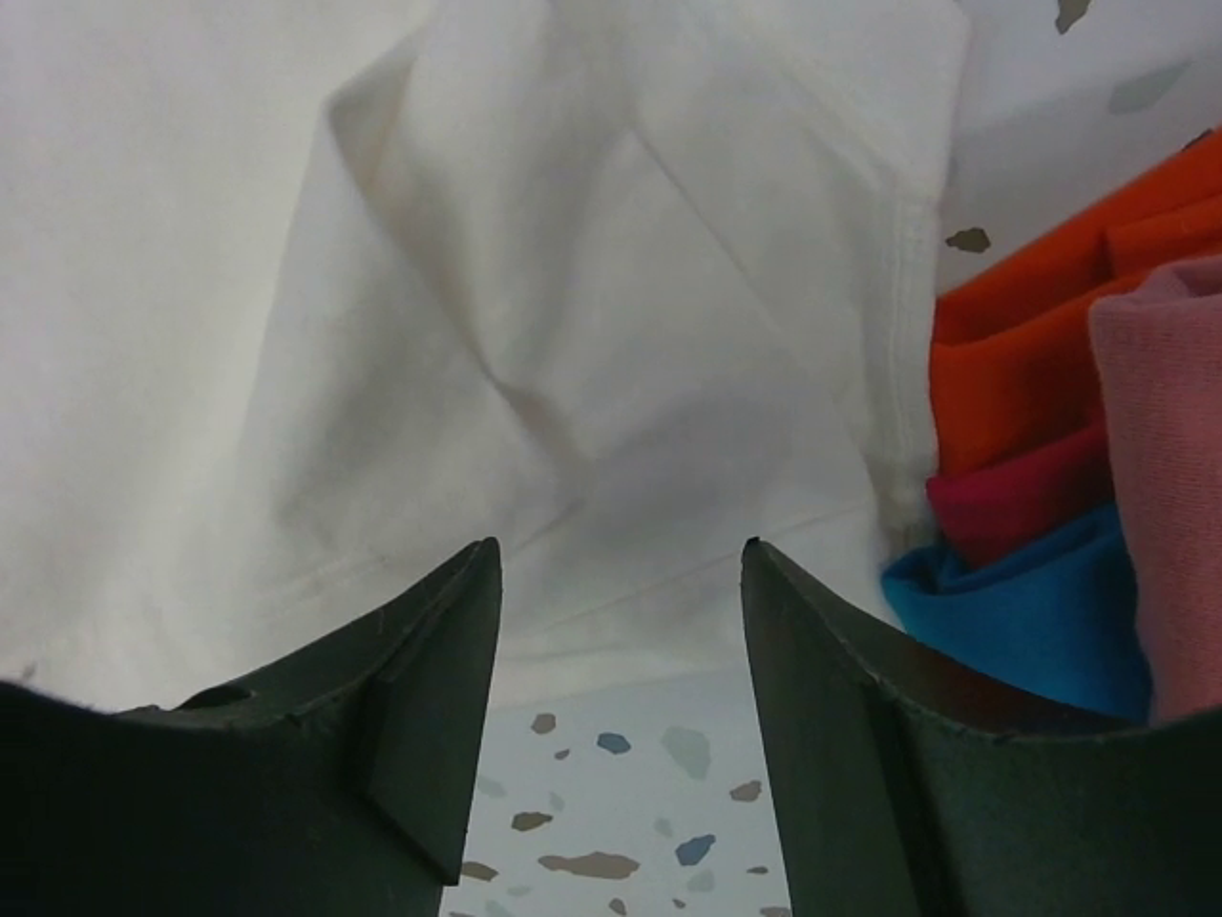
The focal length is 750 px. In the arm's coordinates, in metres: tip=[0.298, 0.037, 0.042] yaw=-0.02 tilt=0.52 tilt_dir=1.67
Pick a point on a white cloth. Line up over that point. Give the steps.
White cloth: pixel (600, 314)
Where the gripper would land: (630, 493)
Error right in the picture ≈ -0.007 m
Error up in the picture ≈ 0.043 m
Picture right, in the arm's axes = (cos(yaw), sin(yaw)) = (cos(-0.02), sin(-0.02)) = (1.000, -0.020)
Picture up, in the arm's axes = (-sin(yaw), cos(yaw)) = (0.020, 1.000)
Move = error right × picture right + error up × picture up = -0.007 × (1.000, -0.020) + 0.043 × (0.020, 1.000) = (-0.006, 0.043) m
Goal = tip + move = (0.298, 0.037) + (-0.006, 0.043) = (0.292, 0.080) m
Length of the move = √((-0.006)² + 0.043²) = 0.043 m
Lined up to begin with (within 0.02 m)? 0.043 ≥ 0.02, so no
